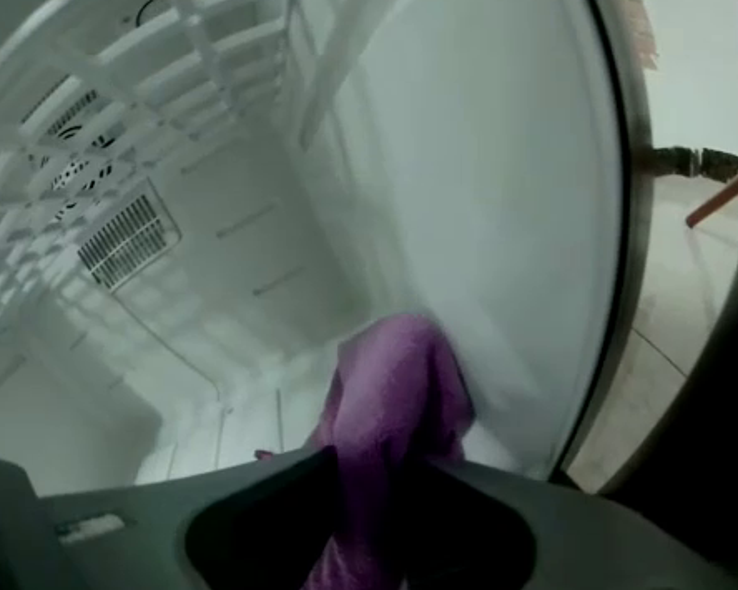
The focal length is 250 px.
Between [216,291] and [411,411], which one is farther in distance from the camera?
[216,291]

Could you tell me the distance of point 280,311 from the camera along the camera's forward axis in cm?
22.5

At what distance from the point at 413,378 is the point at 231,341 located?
19.4cm

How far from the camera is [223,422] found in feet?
0.65

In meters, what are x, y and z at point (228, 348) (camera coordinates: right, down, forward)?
(-0.136, 0.049, 0.220)

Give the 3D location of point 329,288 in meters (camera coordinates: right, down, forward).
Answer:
(-0.036, -0.006, 0.232)

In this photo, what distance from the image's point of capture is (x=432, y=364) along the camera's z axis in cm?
9.9

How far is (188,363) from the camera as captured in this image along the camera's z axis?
210 millimetres

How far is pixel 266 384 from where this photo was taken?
0.22 m

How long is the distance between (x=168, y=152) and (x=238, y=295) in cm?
12.9

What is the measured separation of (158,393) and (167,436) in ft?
0.17

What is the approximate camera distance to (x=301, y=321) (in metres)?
0.23

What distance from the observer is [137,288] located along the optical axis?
0.17 metres

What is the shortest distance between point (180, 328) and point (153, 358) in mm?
48

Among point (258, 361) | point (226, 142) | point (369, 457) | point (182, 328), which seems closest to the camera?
point (369, 457)

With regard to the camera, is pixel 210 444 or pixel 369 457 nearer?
pixel 369 457

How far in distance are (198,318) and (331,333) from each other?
12.7 cm

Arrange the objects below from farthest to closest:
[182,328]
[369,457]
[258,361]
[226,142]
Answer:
1. [258,361]
2. [182,328]
3. [226,142]
4. [369,457]

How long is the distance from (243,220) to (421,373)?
0.590 feet

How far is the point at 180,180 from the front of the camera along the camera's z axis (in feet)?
0.52

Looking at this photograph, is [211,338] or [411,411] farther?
[211,338]

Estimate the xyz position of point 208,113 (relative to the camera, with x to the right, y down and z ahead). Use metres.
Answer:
(-0.119, -0.139, 0.152)

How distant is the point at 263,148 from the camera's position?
17.5 cm
